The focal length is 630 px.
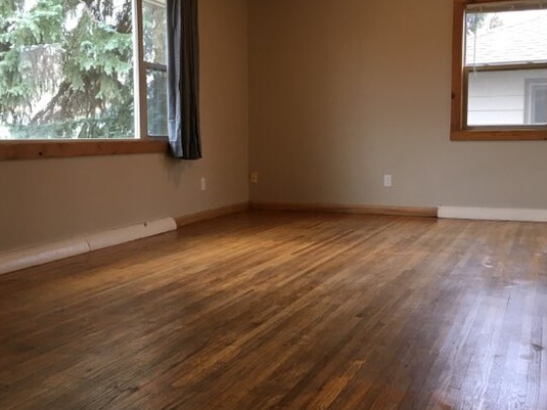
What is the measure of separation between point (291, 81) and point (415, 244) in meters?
2.78

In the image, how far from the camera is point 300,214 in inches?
257

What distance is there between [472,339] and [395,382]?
0.58 meters

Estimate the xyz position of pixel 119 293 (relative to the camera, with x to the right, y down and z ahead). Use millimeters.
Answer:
(-785, 452, 3184)

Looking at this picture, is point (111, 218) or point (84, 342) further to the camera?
point (111, 218)

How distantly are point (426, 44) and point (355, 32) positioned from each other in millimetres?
742

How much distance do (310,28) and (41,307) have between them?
15.0ft

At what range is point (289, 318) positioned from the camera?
2733 mm

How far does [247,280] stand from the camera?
3.46m

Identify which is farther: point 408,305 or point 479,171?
point 479,171

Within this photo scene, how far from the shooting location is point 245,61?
6796mm

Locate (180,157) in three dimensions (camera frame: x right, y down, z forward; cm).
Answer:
(-80, -41, 539)

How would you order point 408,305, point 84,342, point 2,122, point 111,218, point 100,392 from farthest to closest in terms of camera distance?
point 111,218 → point 2,122 → point 408,305 → point 84,342 → point 100,392

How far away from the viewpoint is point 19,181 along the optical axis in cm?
388

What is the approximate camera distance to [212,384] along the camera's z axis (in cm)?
201

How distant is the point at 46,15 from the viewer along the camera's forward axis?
414cm

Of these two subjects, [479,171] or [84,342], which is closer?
[84,342]

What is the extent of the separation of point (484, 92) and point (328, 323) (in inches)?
163

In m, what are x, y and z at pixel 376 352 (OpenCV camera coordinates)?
(0.38, 0.54, 2.31)

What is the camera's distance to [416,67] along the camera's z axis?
6196mm

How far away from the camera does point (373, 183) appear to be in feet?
21.2

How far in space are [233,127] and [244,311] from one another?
3979 mm

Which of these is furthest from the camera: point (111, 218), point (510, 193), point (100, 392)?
point (510, 193)
